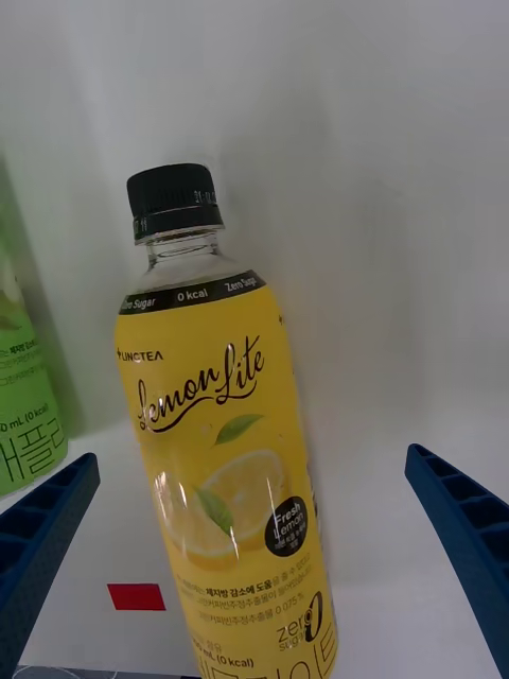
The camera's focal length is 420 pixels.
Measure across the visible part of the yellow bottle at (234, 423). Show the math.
Physical size ≈ 5.6 cm
Opposite edges: (140, 442), (297, 412)
Size in pixels = √((297 − 140)² + (442 − 412)²) = 160 px
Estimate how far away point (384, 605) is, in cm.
20.5
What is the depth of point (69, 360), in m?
0.216
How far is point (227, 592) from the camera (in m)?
0.145
